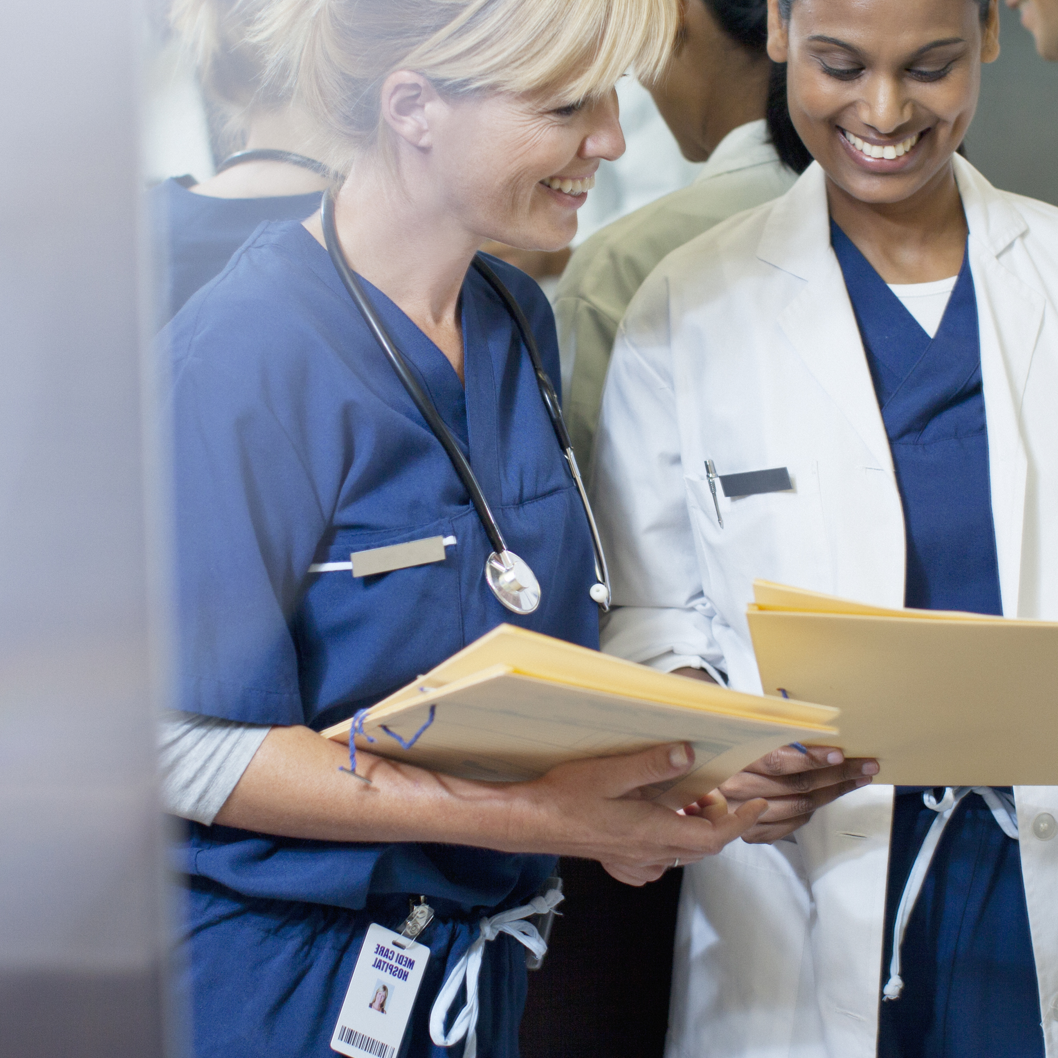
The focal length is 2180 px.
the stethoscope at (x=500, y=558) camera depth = 1.50 m
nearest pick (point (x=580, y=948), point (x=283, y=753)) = Point (x=283, y=753)
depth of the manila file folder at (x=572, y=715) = 1.29 m
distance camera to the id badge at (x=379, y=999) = 1.48 m
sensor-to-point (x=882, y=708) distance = 1.49 m
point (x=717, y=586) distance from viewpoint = 1.76 m
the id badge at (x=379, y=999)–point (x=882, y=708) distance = 0.40 m
